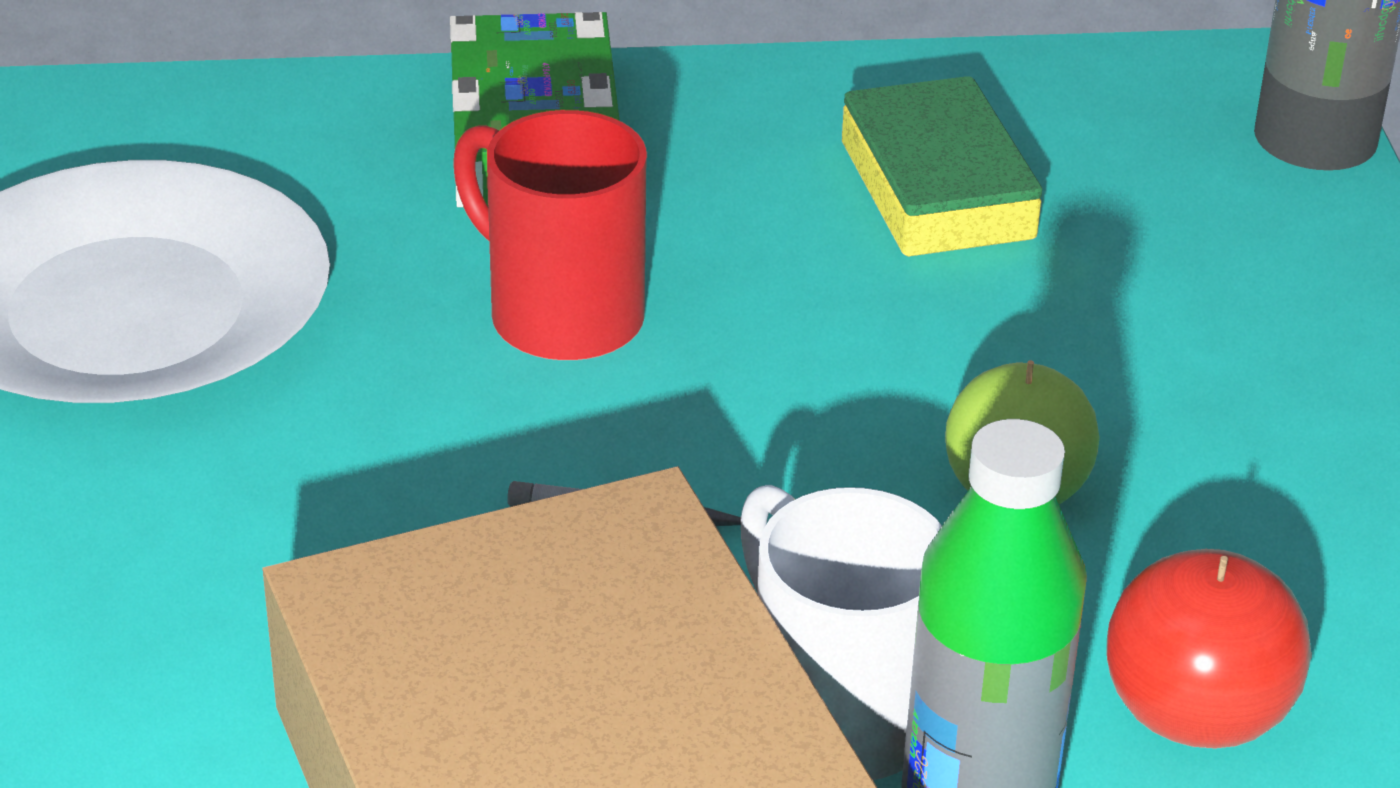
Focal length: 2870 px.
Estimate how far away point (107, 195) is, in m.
1.322
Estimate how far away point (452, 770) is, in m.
0.959
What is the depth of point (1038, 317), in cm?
128.5
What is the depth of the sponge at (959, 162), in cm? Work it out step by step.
Real size ≈ 7.6 cm
Endpoints: (861, 176), (1021, 154)
Size in pixels = √((1021 - 861)² + (176 - 154)²) = 162 px
Distance from the camera = focal length · real size / size in pixels = 2870 · 7.6 / 162 = 134.6 cm
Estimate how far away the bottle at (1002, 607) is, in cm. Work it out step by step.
Real size ≈ 5.5 cm
Endpoints: (918, 599), (1081, 615)
Size in pixels = √((1081 - 918)² + (615 - 599)²) = 164 px
Distance from the camera = focal length · real size / size in pixels = 2870 · 5.5 / 164 = 96.2 cm
